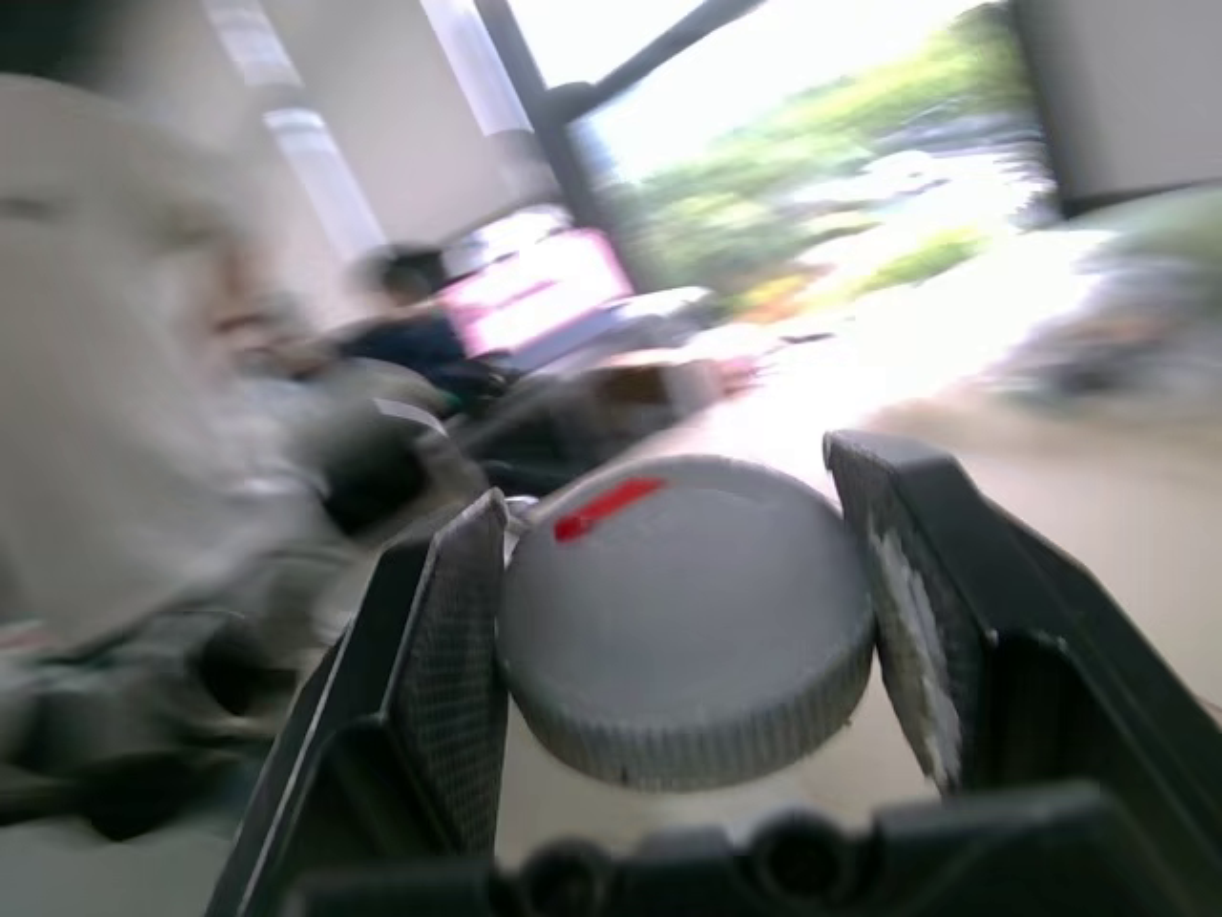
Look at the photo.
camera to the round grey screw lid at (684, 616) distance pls Roughly 84 millimeters from the viewpoint.
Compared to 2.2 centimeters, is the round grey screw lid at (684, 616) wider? yes
